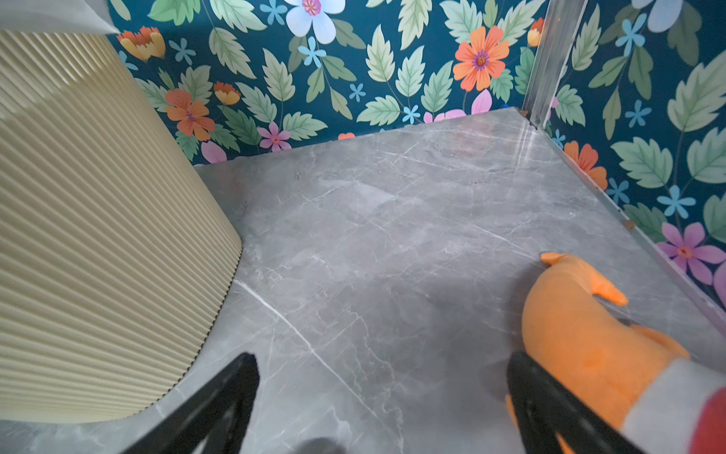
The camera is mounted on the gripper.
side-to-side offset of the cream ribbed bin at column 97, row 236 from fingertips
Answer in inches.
left by 7.0 inches

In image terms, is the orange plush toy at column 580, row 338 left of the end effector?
no

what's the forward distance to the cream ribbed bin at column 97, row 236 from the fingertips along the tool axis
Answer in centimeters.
7.5 centimeters

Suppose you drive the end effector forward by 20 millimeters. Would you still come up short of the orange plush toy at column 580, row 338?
yes

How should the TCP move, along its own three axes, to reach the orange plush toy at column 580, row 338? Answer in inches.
right by 4.8 inches, down by 1.5 inches, forward by 1.8 inches

